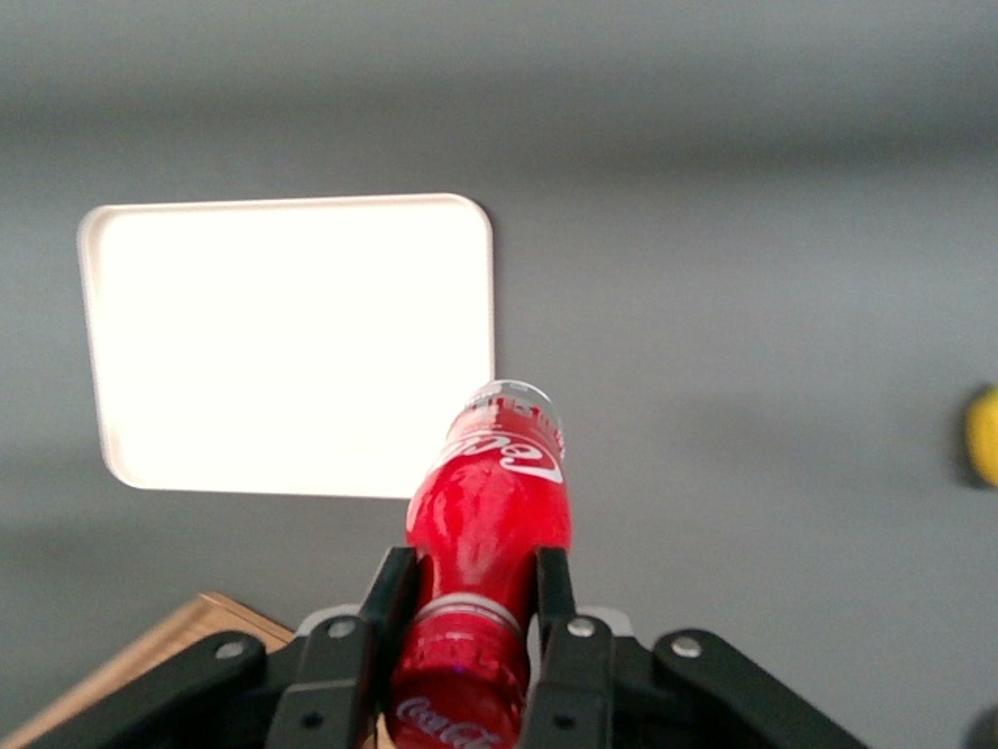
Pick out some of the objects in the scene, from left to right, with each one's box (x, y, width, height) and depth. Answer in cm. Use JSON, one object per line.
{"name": "brown wooden box", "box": [0, 593, 391, 156], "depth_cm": 57.3}
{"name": "white rectangular tray", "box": [80, 195, 414, 303], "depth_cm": 54.2}

